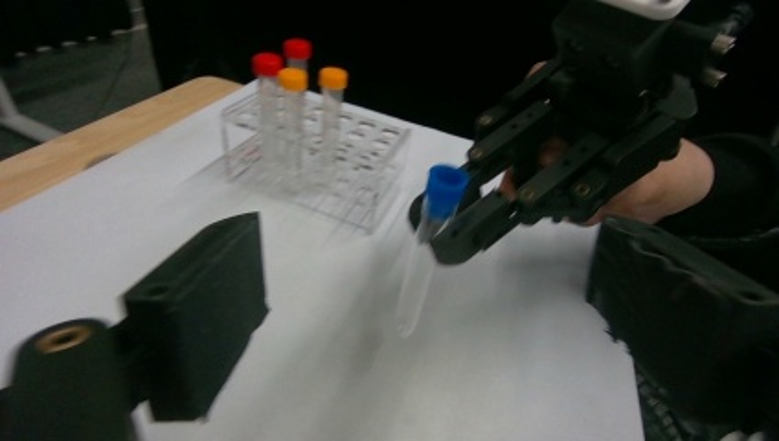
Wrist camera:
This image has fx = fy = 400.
**Can u tell how long the blue cap at pixel (447, 179) is**
2.2cm

**Hey, how wide's the blue cap at pixel (447, 179)?**
1.5cm

**What's the depth of the blue cap at pixel (447, 179) in this frame?**
17.0cm

